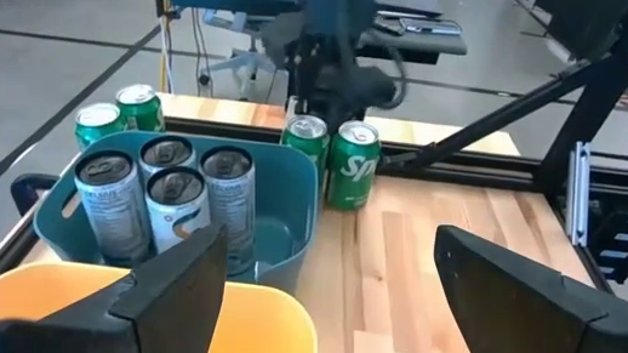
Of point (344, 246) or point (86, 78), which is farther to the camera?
point (86, 78)

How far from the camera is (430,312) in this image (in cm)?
46.7

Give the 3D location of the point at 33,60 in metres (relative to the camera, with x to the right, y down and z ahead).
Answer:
(-1.901, -0.788, 2.548)

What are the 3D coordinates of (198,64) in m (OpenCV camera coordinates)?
(-0.784, -0.753, 2.609)

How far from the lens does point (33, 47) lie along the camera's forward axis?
268.2cm

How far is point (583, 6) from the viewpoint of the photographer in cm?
328.5

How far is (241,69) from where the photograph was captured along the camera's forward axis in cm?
258.0

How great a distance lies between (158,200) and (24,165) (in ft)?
6.195

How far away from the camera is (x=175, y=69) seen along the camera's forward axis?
2591mm

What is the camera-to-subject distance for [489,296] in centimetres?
8.3

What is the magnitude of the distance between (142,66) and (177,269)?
2.892 m

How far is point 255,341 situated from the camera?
1.207 feet

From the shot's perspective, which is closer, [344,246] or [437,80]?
[344,246]

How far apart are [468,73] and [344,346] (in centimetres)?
302.7

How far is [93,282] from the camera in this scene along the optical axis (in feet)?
1.087

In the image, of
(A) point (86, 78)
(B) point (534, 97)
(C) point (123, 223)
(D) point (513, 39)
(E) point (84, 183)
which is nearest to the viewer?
(E) point (84, 183)

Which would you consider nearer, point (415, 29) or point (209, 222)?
point (209, 222)

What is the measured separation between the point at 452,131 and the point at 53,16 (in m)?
3.620

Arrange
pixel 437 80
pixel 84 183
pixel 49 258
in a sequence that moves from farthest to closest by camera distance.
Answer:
pixel 437 80
pixel 49 258
pixel 84 183

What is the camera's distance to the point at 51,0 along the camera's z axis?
339.2cm

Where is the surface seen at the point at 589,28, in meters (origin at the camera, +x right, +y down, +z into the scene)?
(2.204, -1.185, 3.190)

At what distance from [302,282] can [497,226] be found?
311mm

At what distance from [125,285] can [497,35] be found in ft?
14.055
